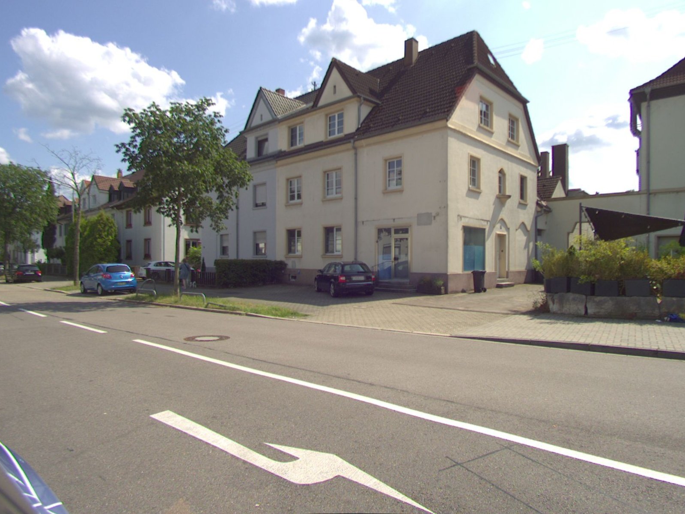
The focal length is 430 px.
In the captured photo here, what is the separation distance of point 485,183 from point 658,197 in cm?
1052

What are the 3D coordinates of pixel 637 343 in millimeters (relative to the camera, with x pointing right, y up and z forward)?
(5285, -1500, 7481)

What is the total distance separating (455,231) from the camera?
60.2ft

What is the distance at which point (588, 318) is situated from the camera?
425 inches

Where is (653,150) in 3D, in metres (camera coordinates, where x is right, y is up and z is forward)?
(17.03, 5.65, 22.76)

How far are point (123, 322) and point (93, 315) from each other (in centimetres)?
269

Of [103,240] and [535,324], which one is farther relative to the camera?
[103,240]

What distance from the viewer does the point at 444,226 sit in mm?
17954

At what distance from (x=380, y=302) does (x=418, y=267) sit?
12.9 feet

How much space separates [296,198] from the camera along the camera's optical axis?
82.3 feet

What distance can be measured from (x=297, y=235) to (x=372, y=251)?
6.05 metres

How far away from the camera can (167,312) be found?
14005 mm

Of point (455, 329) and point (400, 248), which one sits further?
point (400, 248)

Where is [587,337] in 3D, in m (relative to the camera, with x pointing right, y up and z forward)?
(4.77, -1.51, 8.14)

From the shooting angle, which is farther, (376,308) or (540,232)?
(540,232)

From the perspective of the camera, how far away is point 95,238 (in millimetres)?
36012

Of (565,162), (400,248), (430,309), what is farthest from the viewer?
(565,162)

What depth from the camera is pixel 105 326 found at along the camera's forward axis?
10.5 m

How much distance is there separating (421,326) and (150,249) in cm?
3481

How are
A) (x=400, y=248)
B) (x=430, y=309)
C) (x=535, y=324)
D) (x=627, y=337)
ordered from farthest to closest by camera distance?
1. (x=400, y=248)
2. (x=430, y=309)
3. (x=535, y=324)
4. (x=627, y=337)

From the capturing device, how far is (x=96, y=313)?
1363 centimetres

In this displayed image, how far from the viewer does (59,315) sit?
12.9 meters

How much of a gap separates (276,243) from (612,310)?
62.6 feet
